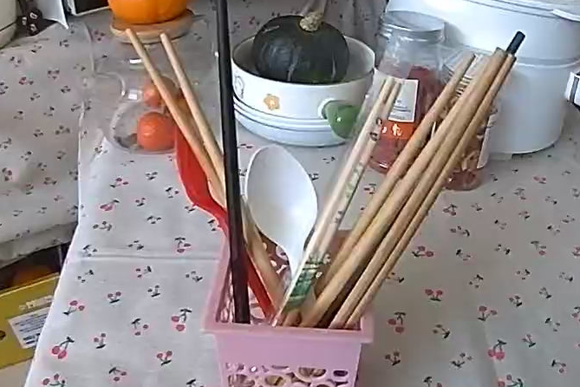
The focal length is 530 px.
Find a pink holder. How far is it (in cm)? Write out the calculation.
Pixel: (284, 375)
Edges: (216, 344), (354, 383)
Size in pixels = √((354 - 216)² + (383 - 344)²) = 143 px
Physical size ≈ 7.1 cm
Depth = focal length · physical size / size in pixels = 530 · 7.1 / 143 = 26.3 cm
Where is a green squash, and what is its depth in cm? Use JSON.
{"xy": [303, 71], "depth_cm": 49.0}
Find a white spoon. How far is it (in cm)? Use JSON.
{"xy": [284, 210], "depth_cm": 27.4}
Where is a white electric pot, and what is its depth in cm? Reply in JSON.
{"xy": [497, 32], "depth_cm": 41.4}
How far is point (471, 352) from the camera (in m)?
0.34
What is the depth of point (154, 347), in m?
0.35
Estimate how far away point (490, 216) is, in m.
0.45
